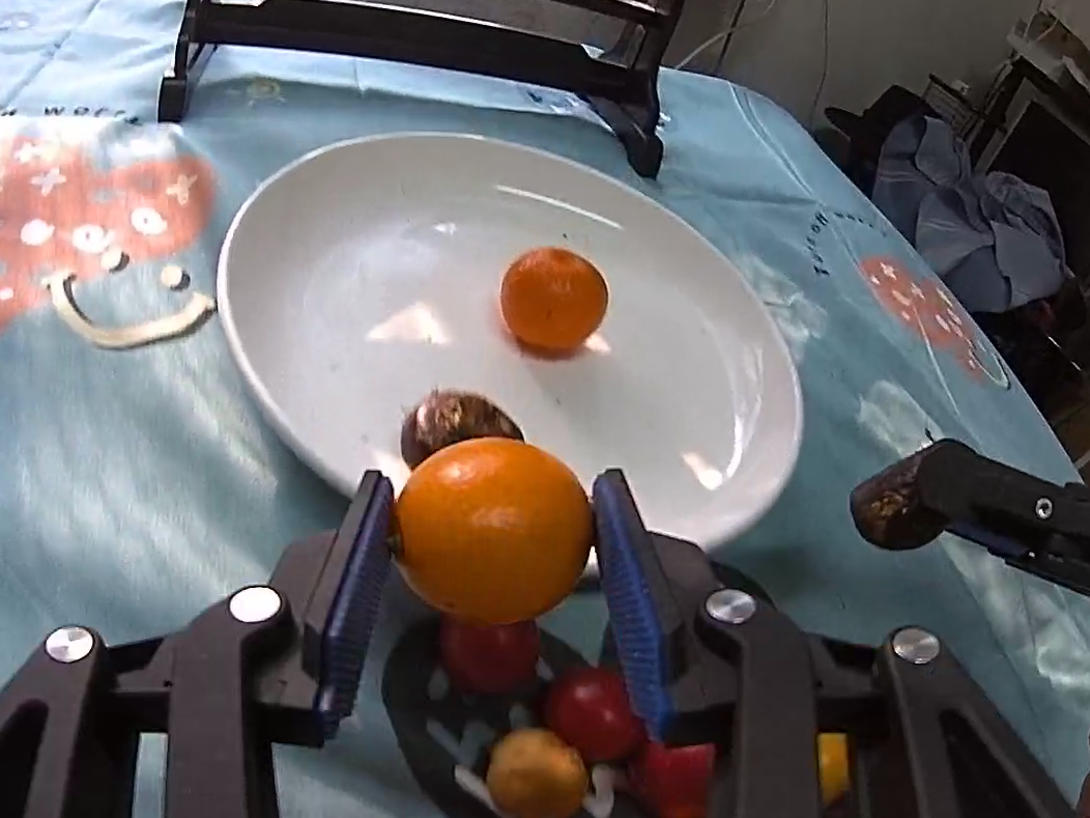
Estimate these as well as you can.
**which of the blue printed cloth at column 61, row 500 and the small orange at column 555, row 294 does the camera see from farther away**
small orange

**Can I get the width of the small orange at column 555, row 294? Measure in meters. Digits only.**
0.044

